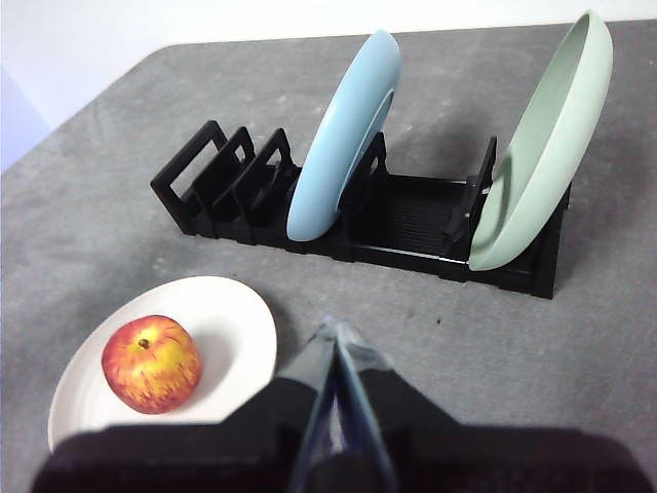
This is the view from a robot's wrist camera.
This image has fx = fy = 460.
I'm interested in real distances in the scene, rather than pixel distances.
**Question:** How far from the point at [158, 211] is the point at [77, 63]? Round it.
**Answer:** About 82 cm.

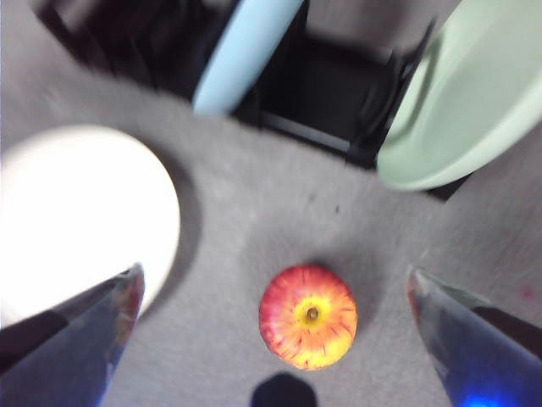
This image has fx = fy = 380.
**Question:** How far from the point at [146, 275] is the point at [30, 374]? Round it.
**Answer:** About 25 cm.

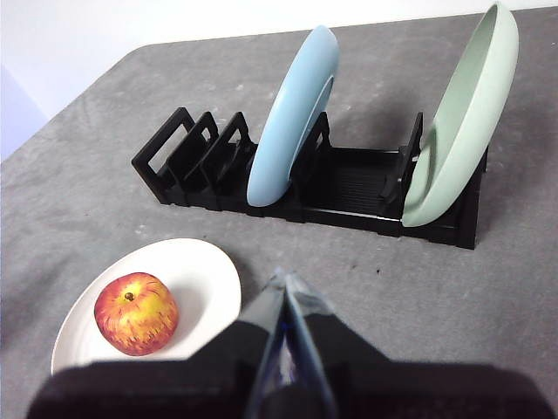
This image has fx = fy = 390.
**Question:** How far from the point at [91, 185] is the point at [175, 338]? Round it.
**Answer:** About 35 cm.

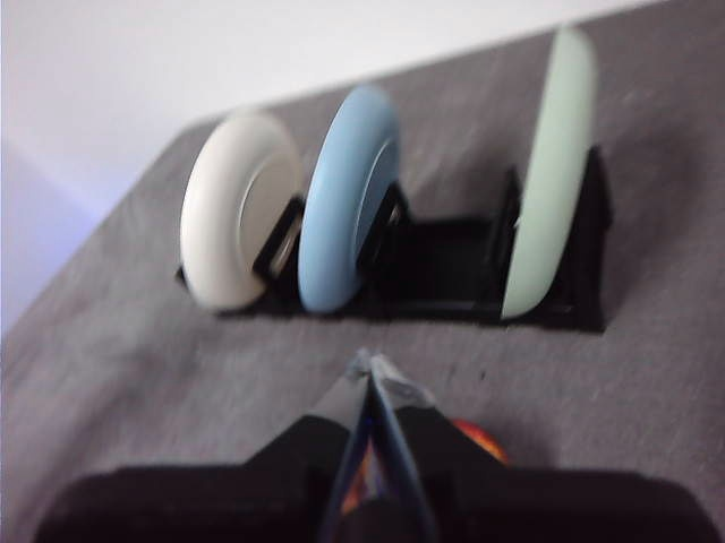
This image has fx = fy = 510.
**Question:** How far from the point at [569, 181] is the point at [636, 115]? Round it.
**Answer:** About 29 cm.

